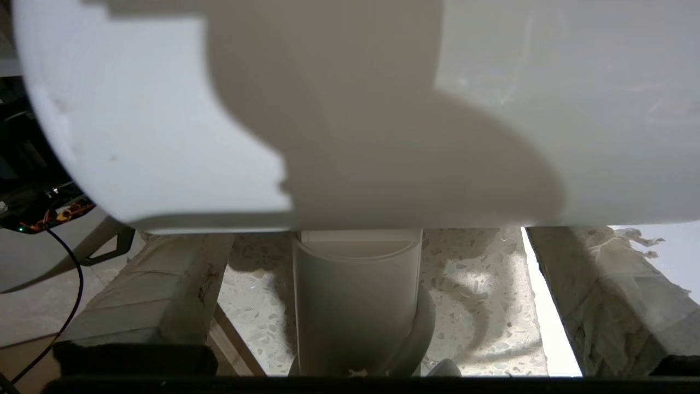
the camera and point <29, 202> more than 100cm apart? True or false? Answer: False.
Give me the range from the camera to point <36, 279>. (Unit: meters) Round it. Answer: Roughly 0.76m from the viewpoint.
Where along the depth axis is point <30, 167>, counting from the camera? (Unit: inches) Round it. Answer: Estimated at 26in.
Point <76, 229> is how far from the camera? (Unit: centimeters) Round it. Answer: I'd say 72cm.
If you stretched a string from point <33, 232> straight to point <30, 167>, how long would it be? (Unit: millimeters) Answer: Approximately 145mm.
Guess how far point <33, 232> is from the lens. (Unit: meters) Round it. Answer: 0.72m, roughly.
